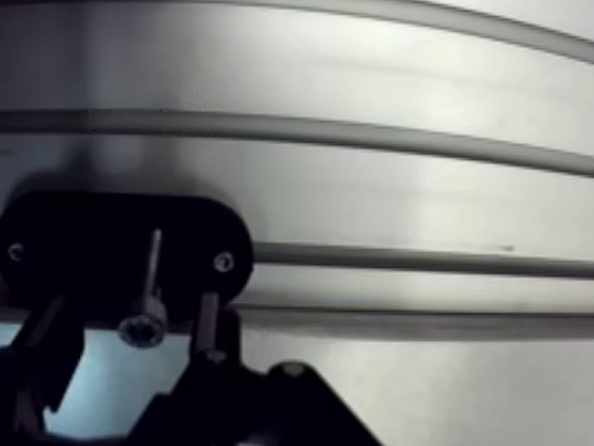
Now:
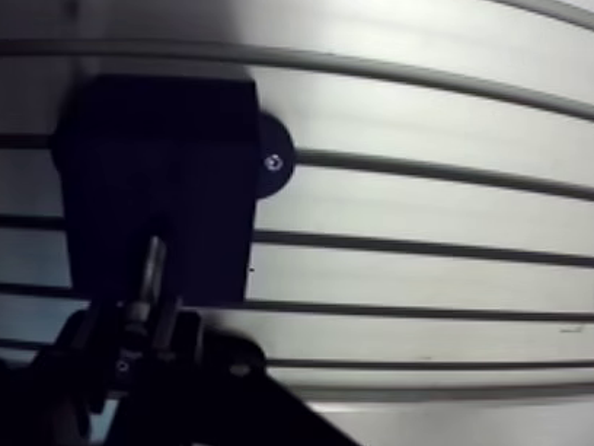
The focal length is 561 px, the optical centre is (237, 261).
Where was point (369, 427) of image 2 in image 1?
[429, 387]
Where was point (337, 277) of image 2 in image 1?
[356, 70]
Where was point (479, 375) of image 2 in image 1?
[581, 289]
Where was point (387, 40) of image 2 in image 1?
out of view
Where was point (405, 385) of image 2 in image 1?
[479, 306]
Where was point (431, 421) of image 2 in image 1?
[522, 374]
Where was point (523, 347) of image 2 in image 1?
out of view
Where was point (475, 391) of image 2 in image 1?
[578, 319]
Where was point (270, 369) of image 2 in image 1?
[262, 269]
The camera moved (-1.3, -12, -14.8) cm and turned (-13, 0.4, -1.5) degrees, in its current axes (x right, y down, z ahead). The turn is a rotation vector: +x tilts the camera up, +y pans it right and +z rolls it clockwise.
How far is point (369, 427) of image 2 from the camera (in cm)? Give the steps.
Match in image 1: (429, 387)
Lens distortion: too large to triangulate
Depth by eye ≈ 39.8 cm
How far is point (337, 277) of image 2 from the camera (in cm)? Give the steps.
Match in image 1: (356, 70)
Lens distortion: too large to triangulate
Depth by eye ≈ 32.1 cm
